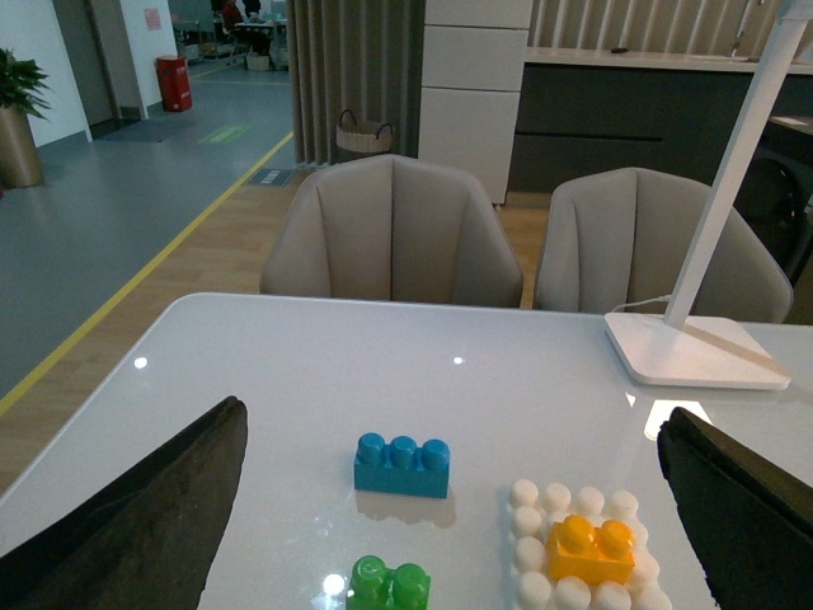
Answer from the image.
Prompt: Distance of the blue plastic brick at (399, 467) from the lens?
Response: roughly 0.494 meters

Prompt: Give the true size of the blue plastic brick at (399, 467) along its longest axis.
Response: roughly 0.092 meters

